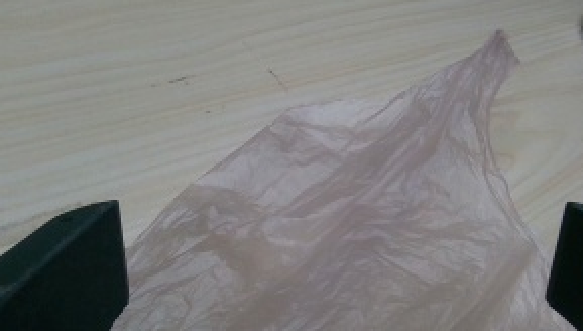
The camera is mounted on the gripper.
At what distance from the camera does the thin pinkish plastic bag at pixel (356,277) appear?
0.154 m.
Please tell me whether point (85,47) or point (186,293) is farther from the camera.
Point (85,47).
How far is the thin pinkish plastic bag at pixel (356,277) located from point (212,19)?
0.173 m.
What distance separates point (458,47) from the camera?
0.269 m.
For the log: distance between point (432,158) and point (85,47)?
0.178 m.
